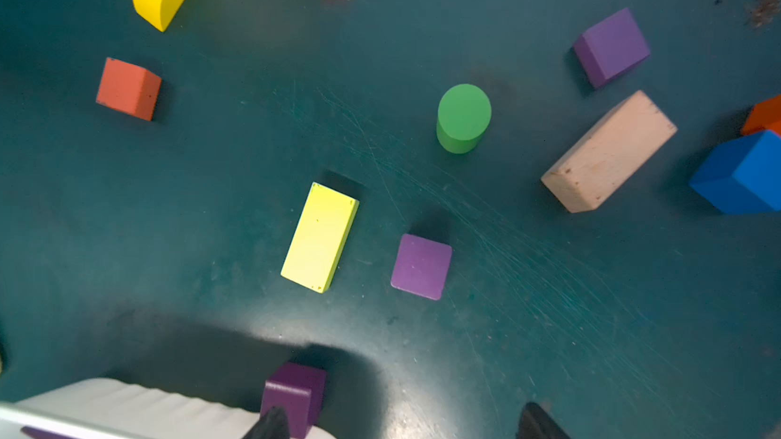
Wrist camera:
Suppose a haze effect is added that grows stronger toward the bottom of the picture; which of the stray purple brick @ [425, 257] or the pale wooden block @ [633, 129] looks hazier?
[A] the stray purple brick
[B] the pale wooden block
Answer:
A
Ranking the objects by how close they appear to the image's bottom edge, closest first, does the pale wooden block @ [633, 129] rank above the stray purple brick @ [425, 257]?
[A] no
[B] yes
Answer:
A
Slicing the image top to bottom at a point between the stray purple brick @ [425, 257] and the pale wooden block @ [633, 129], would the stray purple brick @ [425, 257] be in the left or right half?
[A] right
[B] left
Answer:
B
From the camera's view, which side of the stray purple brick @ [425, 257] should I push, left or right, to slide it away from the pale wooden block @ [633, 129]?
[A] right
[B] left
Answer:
A
